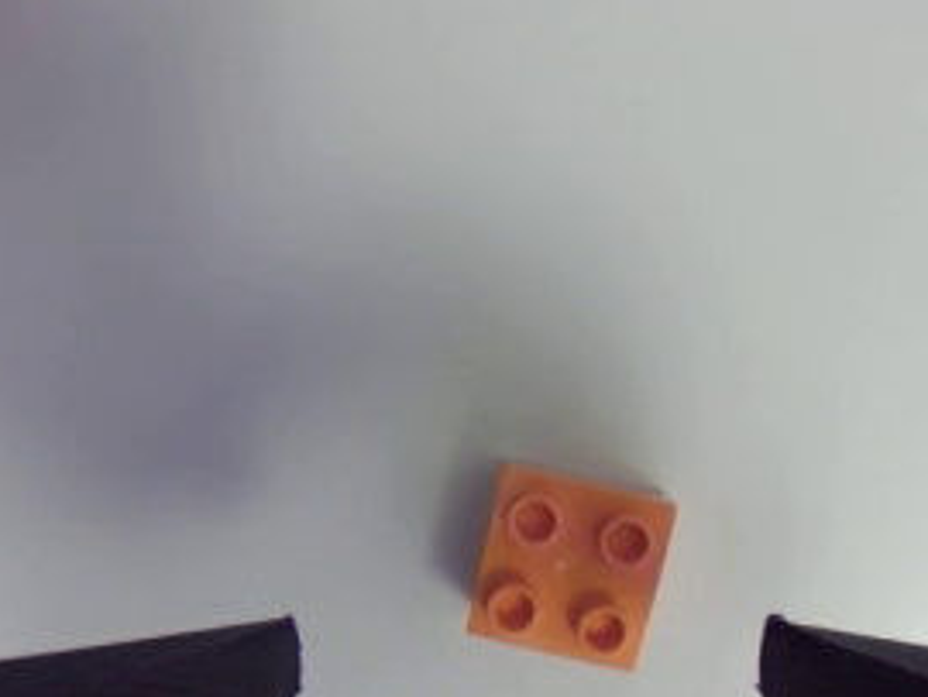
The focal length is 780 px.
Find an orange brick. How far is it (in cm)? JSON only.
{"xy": [572, 561], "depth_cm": 13.5}
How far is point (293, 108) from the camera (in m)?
0.157
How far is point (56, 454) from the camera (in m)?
0.164
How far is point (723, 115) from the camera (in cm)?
15.0
